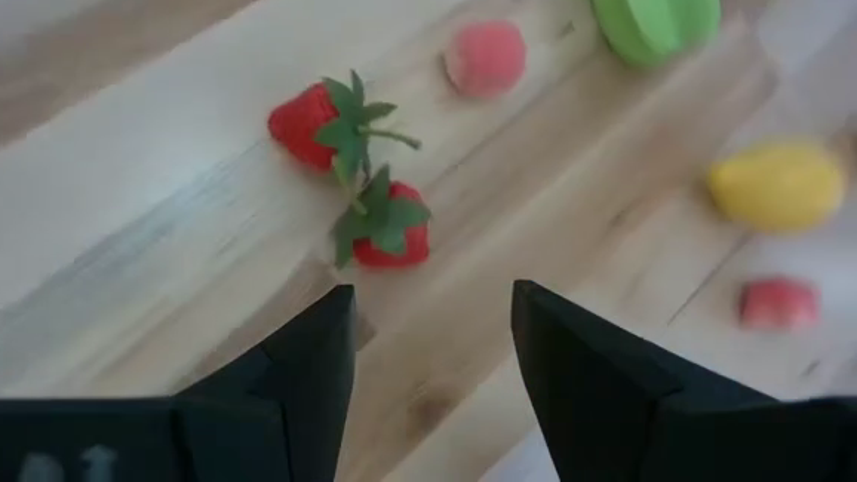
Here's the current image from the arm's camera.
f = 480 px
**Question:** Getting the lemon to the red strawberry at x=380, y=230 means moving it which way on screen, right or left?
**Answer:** left

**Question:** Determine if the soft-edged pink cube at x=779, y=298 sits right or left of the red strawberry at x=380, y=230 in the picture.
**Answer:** right

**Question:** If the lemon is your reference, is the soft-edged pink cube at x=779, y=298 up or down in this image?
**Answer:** down

